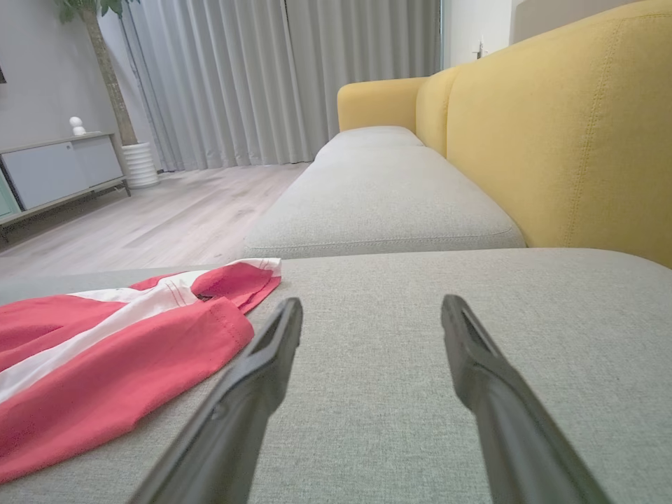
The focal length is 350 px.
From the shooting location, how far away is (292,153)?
148.13 inches

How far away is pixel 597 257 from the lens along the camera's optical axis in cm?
40.8

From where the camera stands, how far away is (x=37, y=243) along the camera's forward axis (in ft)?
6.693

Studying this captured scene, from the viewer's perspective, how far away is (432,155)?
127.4 cm

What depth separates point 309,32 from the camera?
3.357m

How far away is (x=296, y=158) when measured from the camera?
3.782 metres

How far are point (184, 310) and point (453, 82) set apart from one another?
1.545m

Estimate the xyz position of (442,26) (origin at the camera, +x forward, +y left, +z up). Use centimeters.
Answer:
(309.9, -94.5, 199.5)

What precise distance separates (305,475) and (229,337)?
0.416 feet

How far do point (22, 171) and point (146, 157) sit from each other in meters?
1.216

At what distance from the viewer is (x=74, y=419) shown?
22.5cm

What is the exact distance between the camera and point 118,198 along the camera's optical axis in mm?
2976

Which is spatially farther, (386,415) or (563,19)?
(563,19)

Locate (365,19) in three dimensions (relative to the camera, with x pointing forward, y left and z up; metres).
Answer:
(3.267, -0.277, 2.112)

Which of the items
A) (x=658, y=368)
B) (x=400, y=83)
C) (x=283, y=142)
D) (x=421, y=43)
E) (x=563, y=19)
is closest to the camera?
(x=658, y=368)

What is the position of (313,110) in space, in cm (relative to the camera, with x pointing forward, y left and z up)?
(359.7, 21.9, 141.2)

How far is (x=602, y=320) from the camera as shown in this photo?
27.5 centimetres

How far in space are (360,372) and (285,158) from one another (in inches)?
147.49

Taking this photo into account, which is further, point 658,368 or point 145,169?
point 145,169

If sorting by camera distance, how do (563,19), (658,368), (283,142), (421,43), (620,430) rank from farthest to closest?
(283,142) > (421,43) > (563,19) > (658,368) > (620,430)

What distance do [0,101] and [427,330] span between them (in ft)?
10.415

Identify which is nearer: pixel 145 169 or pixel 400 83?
pixel 400 83

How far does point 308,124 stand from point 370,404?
12.186ft
